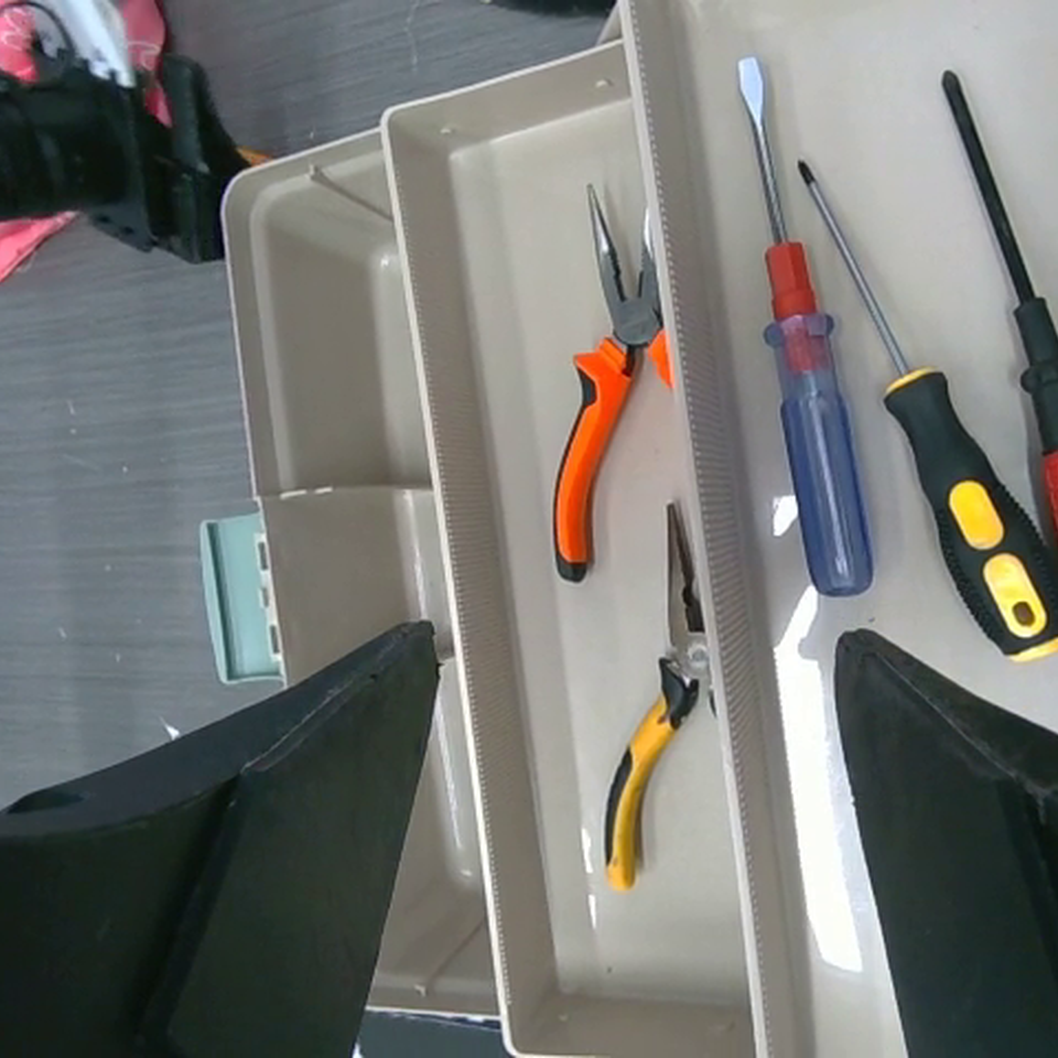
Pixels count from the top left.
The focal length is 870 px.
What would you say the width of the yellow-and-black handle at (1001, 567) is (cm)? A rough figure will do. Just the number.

2

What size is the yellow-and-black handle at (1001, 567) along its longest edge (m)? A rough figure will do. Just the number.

0.09

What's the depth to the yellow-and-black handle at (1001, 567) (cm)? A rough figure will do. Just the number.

23

